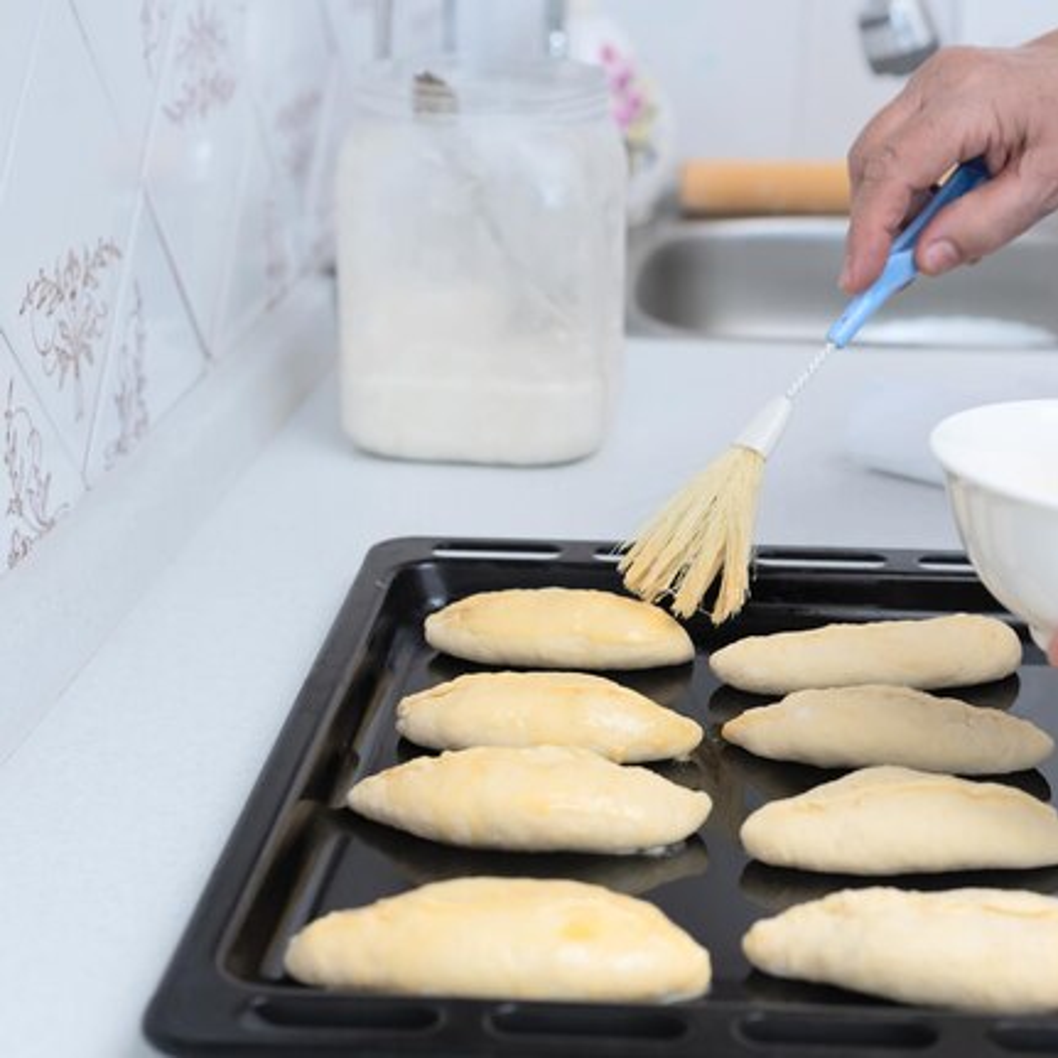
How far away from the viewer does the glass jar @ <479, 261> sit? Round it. roughly 55 in
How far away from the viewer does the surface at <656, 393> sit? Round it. roughly 62 in
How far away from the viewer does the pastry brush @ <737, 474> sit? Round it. roughly 48 in
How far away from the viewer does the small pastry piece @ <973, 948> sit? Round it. roughly 39 in
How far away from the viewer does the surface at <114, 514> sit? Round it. roughly 49 in
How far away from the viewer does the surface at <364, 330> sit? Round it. roughly 55 in
